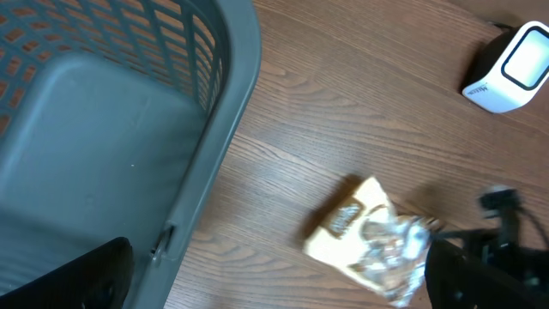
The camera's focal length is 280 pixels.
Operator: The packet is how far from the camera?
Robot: 421 millimetres
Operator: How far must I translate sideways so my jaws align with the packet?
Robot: 144 millimetres right
